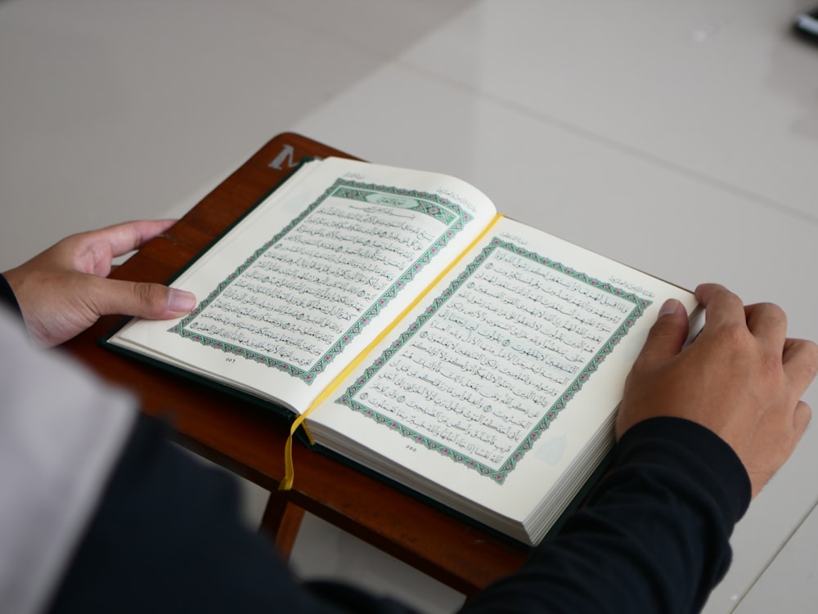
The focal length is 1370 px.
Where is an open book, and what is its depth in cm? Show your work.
Pixel: (419, 338)
Endpoints: (194, 264), (615, 399)
Size in the image = √((615 - 194)² + (399 - 264)²) = 442 px
Actual size ≈ 26.0 cm
Depth = focal length · actual size / size in the image = 1370 · 26.0 / 442 = 80.6 cm
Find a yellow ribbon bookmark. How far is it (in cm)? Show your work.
Pixel: (361, 356)
Endpoints: (278, 488), (499, 213)
Size in the image = √((499 - 278)² + (488 - 213)²) = 353 px
Actual size ≈ 20.0 cm
Depth = focal length · actual size / size in the image = 1370 · 20.0 / 353 = 77.6 cm
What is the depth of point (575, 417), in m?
0.759
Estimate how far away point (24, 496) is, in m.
0.471
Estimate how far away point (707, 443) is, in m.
0.702
